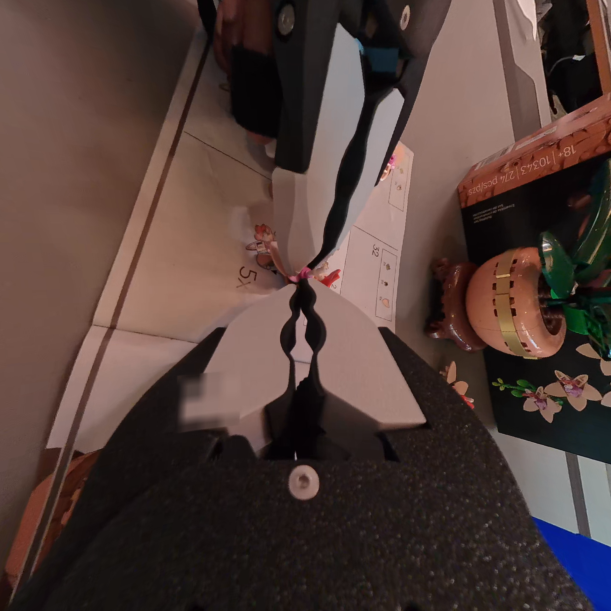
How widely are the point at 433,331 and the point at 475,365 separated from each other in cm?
9.3

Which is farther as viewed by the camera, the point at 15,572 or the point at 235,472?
the point at 15,572

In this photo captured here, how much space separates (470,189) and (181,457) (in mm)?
322

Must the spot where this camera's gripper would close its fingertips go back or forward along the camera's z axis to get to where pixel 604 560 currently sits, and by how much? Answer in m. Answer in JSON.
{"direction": "forward", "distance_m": 0.042}

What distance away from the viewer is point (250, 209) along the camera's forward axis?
0.476 feet

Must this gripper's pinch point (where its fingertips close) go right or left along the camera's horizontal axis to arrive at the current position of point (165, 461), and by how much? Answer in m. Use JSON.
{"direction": "left", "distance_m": 0.029}

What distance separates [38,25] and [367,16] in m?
0.131

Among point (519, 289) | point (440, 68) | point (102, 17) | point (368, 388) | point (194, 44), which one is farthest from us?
point (440, 68)

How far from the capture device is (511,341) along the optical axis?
176 millimetres

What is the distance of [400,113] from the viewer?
0.414ft

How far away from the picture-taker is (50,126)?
0.103 meters

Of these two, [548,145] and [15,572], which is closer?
[15,572]

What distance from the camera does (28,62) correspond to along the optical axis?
10.1cm

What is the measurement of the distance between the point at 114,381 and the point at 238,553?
0.095 metres

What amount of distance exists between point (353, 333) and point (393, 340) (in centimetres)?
1.4

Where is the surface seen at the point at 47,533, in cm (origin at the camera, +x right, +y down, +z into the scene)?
(-9.3, 8.2, 9.3)

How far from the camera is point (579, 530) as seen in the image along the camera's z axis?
0.376 metres

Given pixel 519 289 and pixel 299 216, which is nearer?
pixel 299 216

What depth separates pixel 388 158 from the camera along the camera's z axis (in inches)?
5.45

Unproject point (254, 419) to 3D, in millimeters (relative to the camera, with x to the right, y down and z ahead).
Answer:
(-13, 29, 65)

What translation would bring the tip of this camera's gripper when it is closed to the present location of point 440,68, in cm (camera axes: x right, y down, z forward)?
(14.5, -24.2, 13.0)

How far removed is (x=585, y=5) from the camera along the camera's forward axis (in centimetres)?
116.1

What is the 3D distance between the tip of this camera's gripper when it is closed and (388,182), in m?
0.134

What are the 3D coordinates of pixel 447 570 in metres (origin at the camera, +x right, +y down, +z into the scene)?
(0.022, 0.041, 0.040)

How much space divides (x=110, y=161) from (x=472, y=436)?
16.5cm

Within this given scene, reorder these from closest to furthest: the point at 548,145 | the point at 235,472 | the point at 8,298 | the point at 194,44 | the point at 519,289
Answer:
1. the point at 235,472
2. the point at 8,298
3. the point at 194,44
4. the point at 519,289
5. the point at 548,145

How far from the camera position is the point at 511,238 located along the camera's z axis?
9.38 inches
